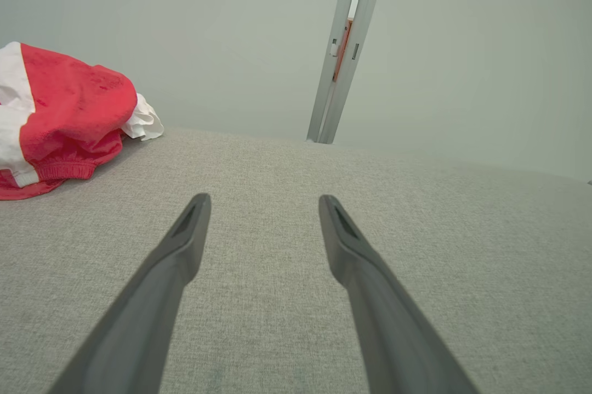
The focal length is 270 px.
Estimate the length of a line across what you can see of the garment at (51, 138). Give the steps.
Real span ≈ 15.8 cm
Endpoints: (36, 195), (74, 58)
Apparent span = √((74 - 36)² + (195 - 58)²) = 142 px
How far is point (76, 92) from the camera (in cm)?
27.9
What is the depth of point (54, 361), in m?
0.155
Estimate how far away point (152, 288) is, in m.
0.066
